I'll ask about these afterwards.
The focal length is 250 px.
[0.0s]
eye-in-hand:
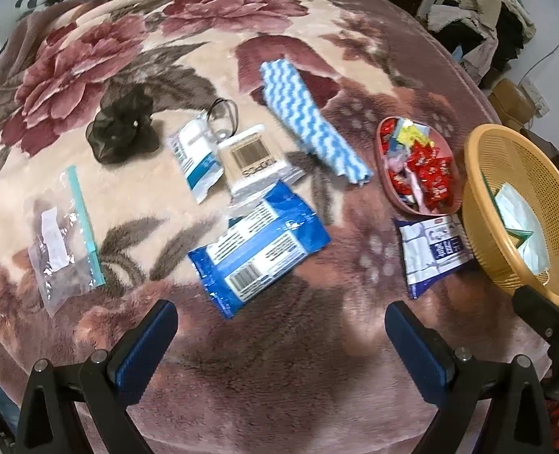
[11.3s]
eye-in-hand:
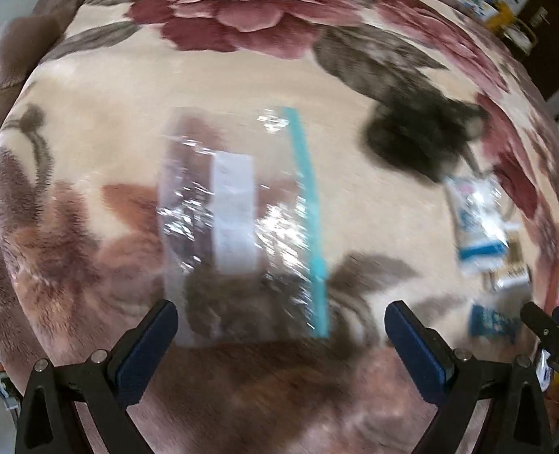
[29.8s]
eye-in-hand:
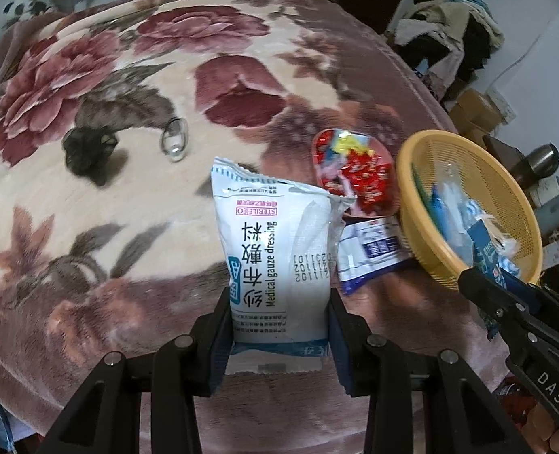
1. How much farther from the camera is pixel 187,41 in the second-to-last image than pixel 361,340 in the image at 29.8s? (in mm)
190
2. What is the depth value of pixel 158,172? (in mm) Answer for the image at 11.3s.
191
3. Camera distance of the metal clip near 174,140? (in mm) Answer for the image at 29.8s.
334
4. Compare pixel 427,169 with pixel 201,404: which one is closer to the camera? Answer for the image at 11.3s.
pixel 201,404
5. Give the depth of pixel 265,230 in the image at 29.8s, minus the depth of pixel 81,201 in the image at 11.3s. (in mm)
-60
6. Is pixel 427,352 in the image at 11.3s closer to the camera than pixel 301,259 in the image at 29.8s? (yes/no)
yes
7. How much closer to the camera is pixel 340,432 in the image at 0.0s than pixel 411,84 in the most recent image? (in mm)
327
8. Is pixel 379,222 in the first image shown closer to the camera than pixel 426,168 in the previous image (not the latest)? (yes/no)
no
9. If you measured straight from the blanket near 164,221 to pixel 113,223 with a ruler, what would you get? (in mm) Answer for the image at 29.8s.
77
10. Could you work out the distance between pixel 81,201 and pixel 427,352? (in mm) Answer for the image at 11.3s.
244
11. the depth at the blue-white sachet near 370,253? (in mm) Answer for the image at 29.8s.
294
